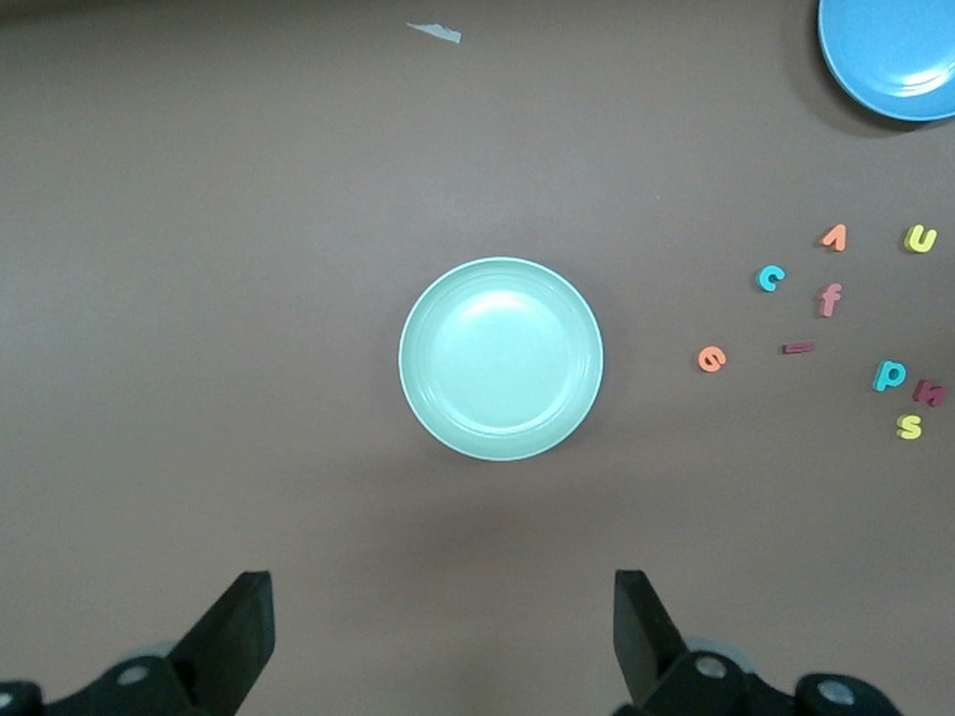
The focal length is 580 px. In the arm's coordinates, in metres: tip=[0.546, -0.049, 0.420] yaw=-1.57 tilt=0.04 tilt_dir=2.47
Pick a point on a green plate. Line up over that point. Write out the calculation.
Green plate: pixel (502, 358)
Spot straight below the gripper: (483, 376)
Gap right in the picture ≈ 0.018 m
Gap up in the picture ≈ 0.017 m
Picture right, in the arm's axes = (cos(yaw), sin(yaw)) = (cos(-1.57), sin(-1.57)) = (0.001, -1.000)
Picture up, in the arm's axes = (-sin(yaw), cos(yaw)) = (1.000, 0.001)
Move = gap right · picture right + gap up · picture up = 0.018 · (0.001, -1.000) + 0.017 · (1.000, 0.001) = (0.017, -0.018) m
New position = tip + move = (0.546, -0.049) + (0.017, -0.018) = (0.563, -0.067) m
Distance to move = √(0.017² + (-0.018)²) = 0.025 m
Lined up to begin with (within 0.02 m)? 0.025 ≥ 0.02, so no
